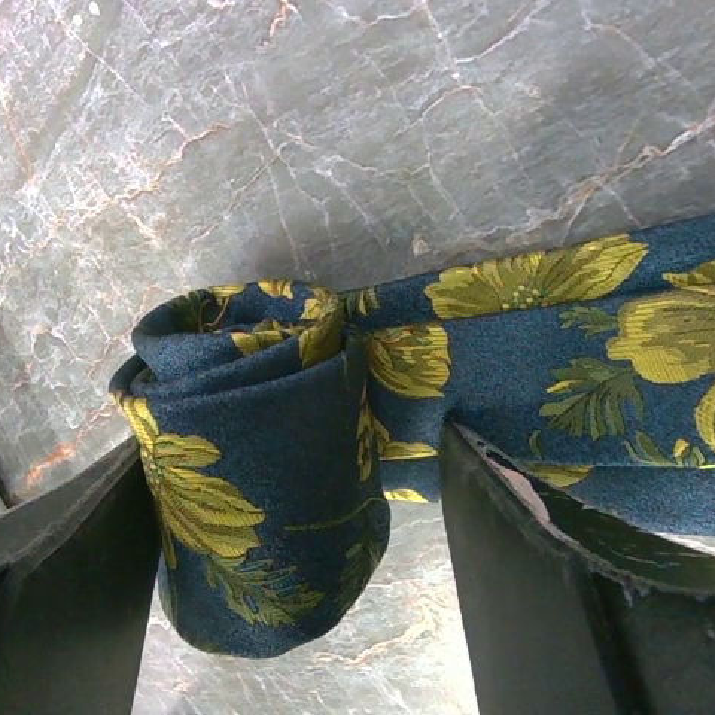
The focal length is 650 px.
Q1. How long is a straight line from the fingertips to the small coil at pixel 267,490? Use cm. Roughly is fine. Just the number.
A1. 4

